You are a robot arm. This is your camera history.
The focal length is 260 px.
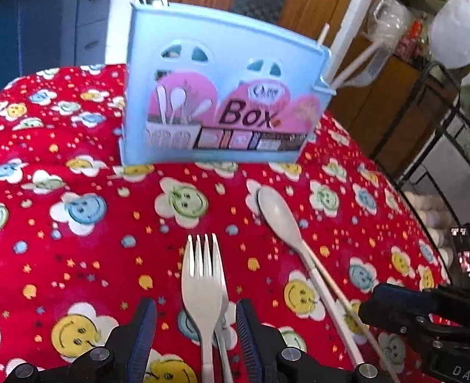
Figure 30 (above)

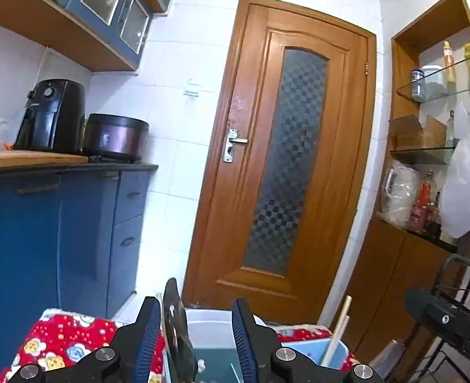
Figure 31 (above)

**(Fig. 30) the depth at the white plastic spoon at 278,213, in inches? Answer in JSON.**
{"value_in": 8.5}

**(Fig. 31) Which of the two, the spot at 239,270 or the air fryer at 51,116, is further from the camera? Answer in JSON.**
{"value": "spot at 239,270"}

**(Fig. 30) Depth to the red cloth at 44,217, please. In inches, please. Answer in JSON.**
{"value_in": 5.5}

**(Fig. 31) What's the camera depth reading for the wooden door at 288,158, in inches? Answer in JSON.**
{"value_in": 54.4}

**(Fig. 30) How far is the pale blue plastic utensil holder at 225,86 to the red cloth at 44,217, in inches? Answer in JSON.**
{"value_in": 6.2}

